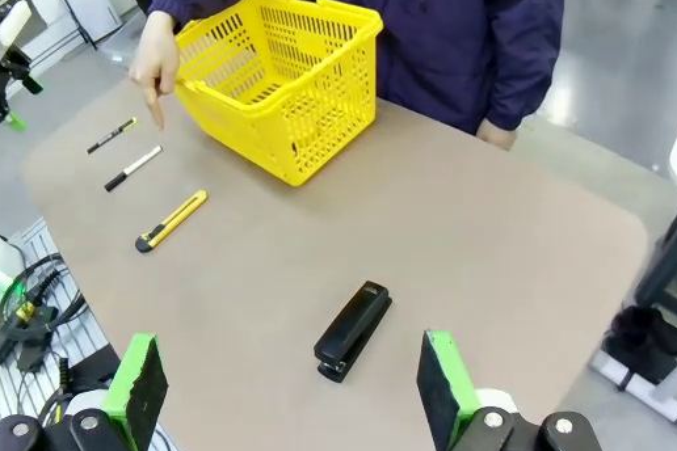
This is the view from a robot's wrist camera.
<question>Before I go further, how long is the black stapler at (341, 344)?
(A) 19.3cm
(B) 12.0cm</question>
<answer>B</answer>
